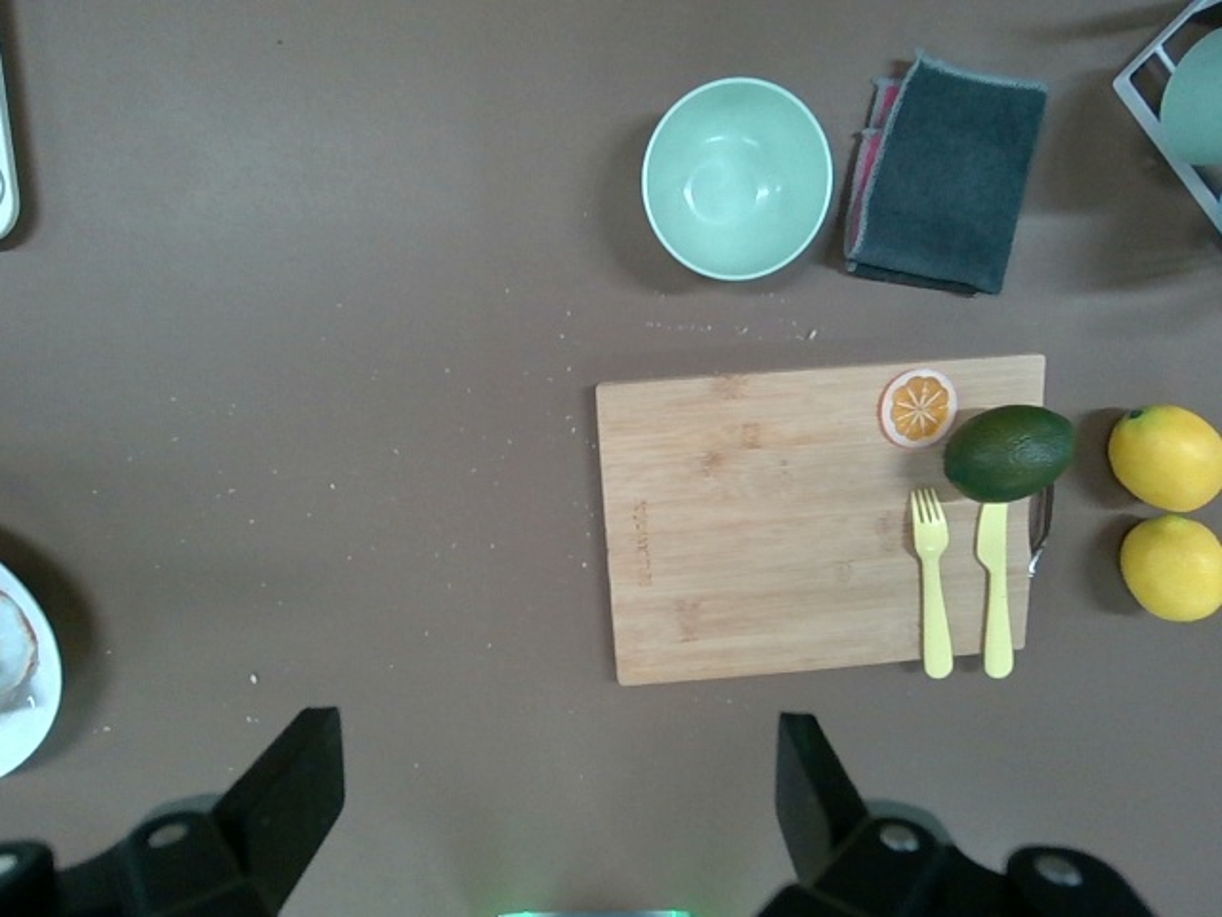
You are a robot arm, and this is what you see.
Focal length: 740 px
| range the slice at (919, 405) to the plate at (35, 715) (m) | 0.692 |
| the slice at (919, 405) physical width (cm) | 5.5 |
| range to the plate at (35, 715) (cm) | 54.6 |
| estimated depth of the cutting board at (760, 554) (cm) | 56.0 |
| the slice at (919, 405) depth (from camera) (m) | 0.534 |
